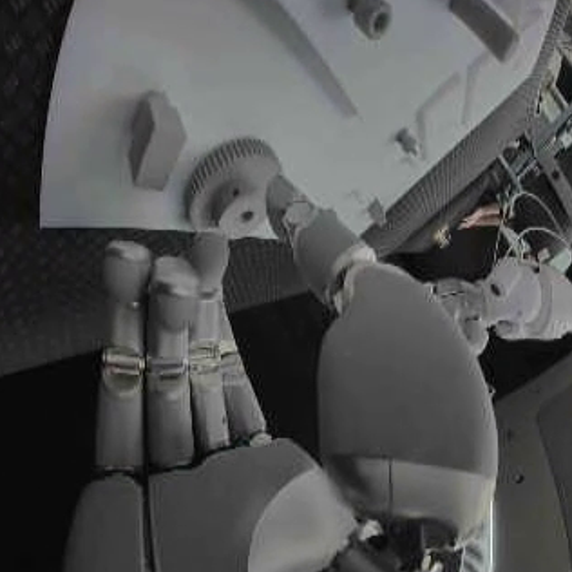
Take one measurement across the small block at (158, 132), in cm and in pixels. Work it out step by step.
Actual size ~ 3.0 cm
Edges: (154, 188), (161, 93)
Apparent size = sqrt((161 - 154)**2 + (188 - 93)**2) = 95 px
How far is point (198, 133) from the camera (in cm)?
10.0
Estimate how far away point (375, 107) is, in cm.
14.1
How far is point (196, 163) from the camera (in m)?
0.114
